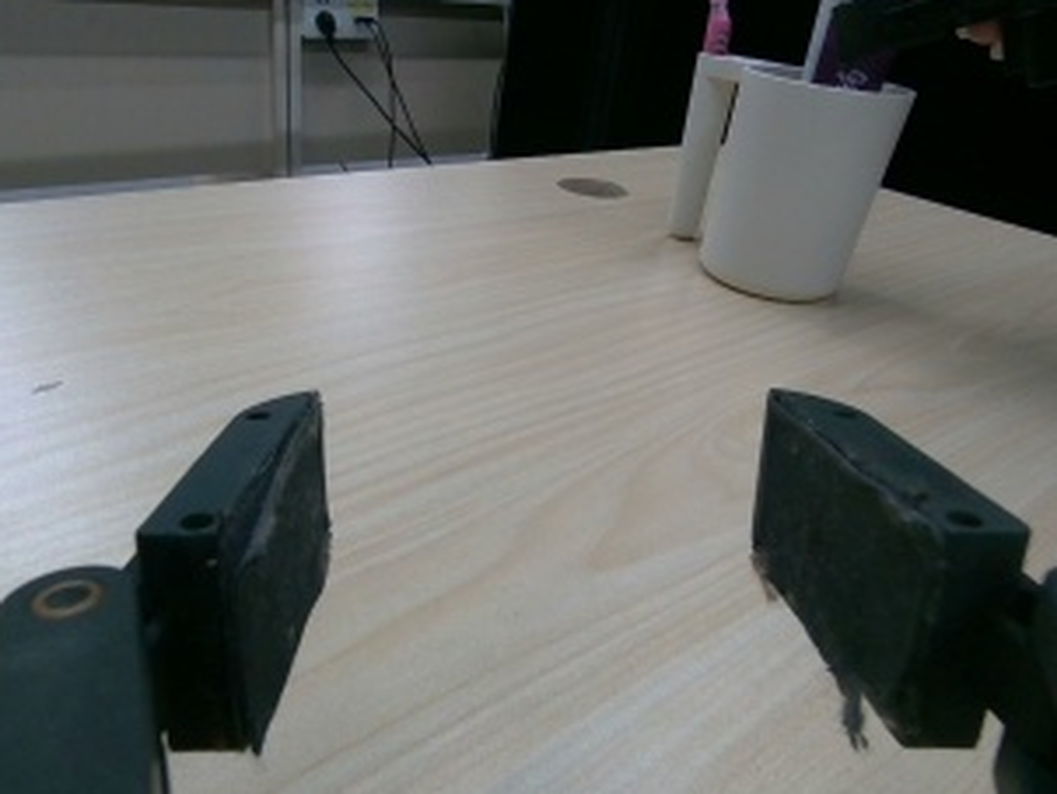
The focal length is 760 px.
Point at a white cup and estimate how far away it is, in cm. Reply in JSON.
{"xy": [785, 187], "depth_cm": 33.5}
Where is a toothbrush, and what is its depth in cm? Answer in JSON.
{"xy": [715, 29], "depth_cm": 38.6}
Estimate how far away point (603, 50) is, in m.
1.359
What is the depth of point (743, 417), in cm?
26.5
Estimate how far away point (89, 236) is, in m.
0.349
